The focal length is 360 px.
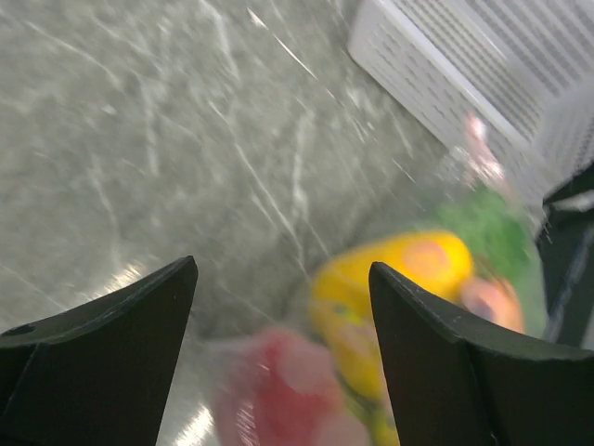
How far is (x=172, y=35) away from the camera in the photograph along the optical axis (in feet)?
1.103

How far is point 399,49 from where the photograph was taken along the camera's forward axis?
330mm

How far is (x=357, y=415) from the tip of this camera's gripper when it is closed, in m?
0.087

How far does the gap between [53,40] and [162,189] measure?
15.1cm

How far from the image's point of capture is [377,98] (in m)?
0.410

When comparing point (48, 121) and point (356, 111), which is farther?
point (356, 111)

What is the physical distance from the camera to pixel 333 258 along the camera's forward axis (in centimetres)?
35.2

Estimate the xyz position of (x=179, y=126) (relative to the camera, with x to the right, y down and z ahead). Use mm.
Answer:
(-103, -88, 322)

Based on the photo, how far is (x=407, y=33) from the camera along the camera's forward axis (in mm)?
302

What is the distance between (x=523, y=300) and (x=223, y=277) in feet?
0.756

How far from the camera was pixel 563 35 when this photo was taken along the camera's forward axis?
45.7 centimetres

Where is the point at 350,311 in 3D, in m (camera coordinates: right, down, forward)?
(0.032, 0.051, 0.216)

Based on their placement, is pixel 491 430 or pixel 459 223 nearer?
pixel 491 430

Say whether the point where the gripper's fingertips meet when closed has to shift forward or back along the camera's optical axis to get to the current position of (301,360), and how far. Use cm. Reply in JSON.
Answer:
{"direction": "forward", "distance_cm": 3.8}

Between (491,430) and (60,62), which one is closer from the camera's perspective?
(491,430)

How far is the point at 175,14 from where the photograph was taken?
0.342 m

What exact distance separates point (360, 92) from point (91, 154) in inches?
10.93

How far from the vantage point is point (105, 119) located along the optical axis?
301mm

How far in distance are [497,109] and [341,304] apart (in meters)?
0.399

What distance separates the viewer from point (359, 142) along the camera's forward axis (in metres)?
0.389

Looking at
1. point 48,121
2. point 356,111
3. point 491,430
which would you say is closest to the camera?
point 491,430

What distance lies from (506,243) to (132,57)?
345 mm

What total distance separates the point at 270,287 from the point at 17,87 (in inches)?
10.17

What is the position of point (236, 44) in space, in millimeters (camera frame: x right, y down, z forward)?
(-59, -180, 359)

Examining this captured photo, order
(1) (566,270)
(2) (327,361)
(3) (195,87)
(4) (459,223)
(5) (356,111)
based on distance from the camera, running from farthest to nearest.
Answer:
(1) (566,270) → (5) (356,111) → (3) (195,87) → (4) (459,223) → (2) (327,361)

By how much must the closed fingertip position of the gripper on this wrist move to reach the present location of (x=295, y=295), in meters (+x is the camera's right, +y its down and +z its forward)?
(0.006, 0.045, 0.181)

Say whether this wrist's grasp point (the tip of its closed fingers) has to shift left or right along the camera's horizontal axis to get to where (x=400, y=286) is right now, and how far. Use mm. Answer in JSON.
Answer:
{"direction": "right", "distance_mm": 39}
